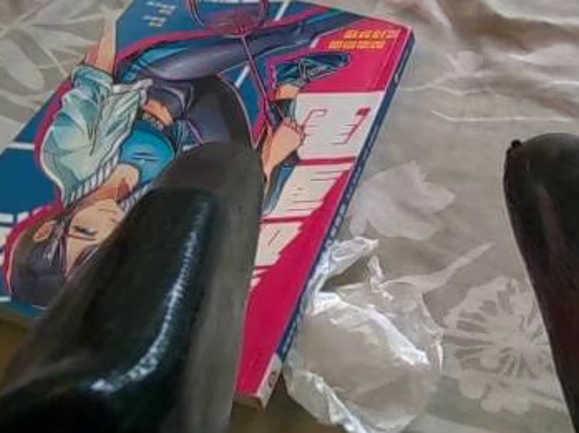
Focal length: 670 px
- Listing the book and the white tissue by position from left to right, someone accidentally reversed the order. Which ended up last, the white tissue or the book? Answer in JSON.
- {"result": "the book"}
- With scissors working up from the picture's bottom, which of the book or the white tissue do they reach first? Answer in JSON.
- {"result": "the white tissue"}
- If this image loads line by line from the top down, which of the white tissue or the book appears on screen first? Answer in JSON.
- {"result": "the book"}
- If a visual-servo error is the white tissue's pixel position minus the book's, does the x part of that error point right or left? Answer in JSON.
- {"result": "right"}
